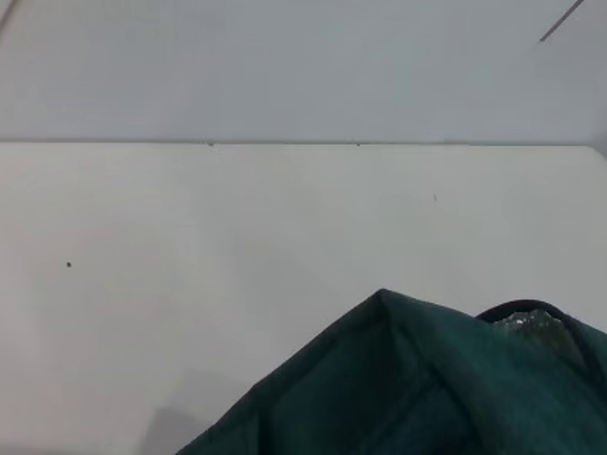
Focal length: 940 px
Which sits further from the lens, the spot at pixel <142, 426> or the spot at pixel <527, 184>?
I'd go with the spot at pixel <527, 184>.
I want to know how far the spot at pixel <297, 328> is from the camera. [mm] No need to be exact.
It's 474 mm away.
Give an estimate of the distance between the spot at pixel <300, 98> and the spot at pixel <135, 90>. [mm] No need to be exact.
Roughly 116 mm.
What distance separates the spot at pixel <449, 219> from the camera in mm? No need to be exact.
Estimated at 645 mm.
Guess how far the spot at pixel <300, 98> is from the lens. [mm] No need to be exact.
Estimated at 540 mm.
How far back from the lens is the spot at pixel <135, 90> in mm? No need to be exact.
I'd say 455 mm.
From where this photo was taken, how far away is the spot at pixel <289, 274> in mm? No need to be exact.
Around 499 mm.
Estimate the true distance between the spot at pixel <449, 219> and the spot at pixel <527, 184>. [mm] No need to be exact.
Approximately 144 mm.
